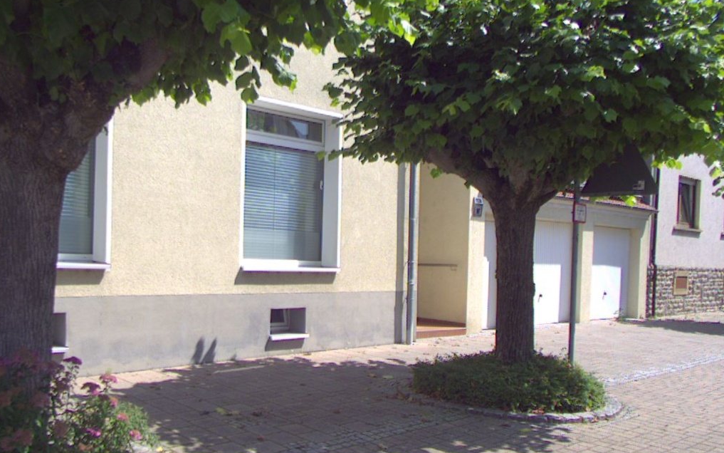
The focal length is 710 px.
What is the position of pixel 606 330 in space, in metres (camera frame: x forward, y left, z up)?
(14.44, -4.67, -1.95)

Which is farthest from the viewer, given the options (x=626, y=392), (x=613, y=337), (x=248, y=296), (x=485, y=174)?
(x=613, y=337)

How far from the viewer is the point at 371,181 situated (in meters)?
10.8

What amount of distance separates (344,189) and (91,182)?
3808 millimetres

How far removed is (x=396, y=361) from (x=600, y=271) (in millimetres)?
9359

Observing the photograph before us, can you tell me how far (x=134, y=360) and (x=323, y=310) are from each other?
3077 millimetres

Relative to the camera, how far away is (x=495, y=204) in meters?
7.87

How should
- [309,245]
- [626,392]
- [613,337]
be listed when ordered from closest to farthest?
[626,392] → [309,245] → [613,337]

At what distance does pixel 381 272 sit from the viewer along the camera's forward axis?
10980 mm

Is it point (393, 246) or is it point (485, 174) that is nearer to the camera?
point (485, 174)

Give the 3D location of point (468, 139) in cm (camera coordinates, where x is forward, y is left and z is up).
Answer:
(733, -103, 82)

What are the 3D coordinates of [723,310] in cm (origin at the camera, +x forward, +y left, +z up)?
(2136, -999, -230)

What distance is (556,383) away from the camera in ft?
23.8

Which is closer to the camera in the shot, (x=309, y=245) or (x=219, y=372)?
(x=219, y=372)

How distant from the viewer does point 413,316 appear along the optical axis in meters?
11.3

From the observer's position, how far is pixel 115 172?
7668 millimetres

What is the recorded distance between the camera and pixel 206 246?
8.53 metres

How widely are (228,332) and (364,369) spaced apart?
176 cm

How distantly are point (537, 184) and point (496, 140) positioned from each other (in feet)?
2.77

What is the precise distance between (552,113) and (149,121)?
4.32m

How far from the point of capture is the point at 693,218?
69.5 feet

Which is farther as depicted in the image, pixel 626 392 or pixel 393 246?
pixel 393 246

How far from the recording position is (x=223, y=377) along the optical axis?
7.55 m
